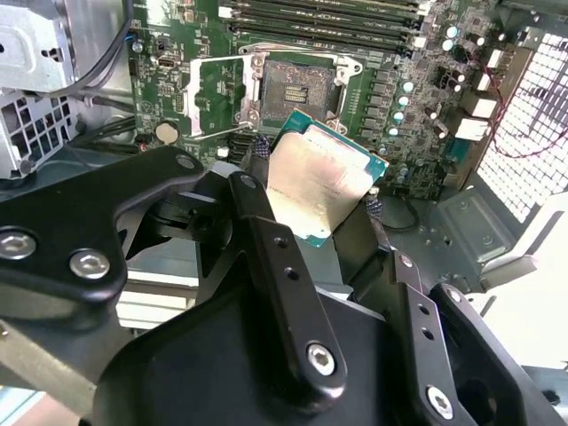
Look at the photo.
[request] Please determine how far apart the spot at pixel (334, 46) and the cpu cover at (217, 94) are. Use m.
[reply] 0.106
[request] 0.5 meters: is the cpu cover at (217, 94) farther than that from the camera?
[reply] no
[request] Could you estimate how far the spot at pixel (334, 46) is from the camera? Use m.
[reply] 0.281
